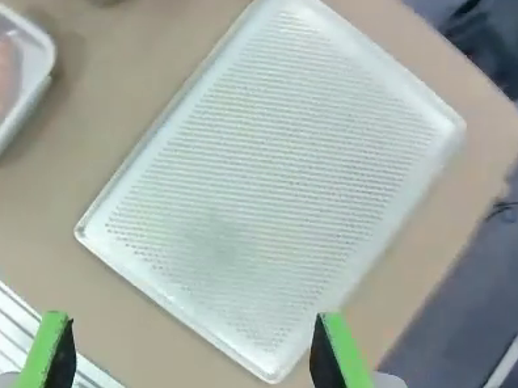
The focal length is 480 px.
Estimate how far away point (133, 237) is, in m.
0.561
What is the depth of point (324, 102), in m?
0.556
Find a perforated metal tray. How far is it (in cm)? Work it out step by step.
Position in the image: (248, 214)
Edges: (173, 101), (375, 258)
Apparent size = √((375 - 173)² + (258 - 101)²) = 256 px
Actual size ≈ 30.9 cm
Distance = focal length · actual size / apparent size = 480 · 30.9 / 256 = 57.9 cm
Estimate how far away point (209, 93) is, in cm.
56.1
